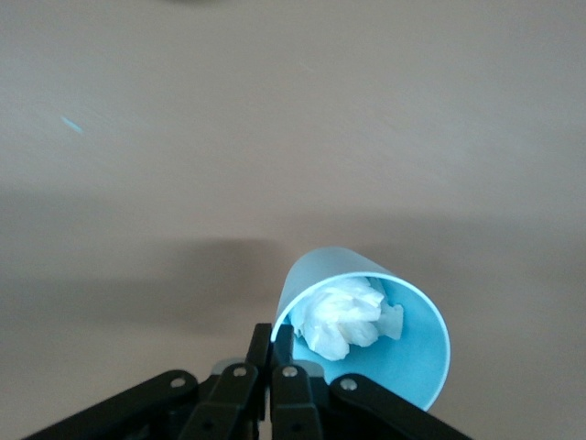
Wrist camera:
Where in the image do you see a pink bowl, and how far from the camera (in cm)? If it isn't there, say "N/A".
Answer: N/A
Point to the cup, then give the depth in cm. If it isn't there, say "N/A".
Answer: [403, 358], 17.3 centimeters
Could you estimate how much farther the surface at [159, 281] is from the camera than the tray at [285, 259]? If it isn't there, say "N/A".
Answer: N/A
